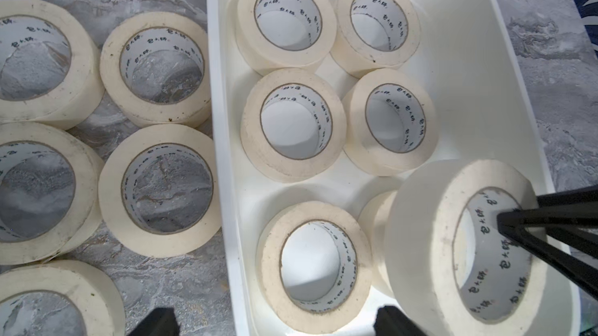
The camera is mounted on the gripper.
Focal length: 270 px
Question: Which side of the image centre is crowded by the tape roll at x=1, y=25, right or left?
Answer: left

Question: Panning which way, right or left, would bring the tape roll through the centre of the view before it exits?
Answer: left

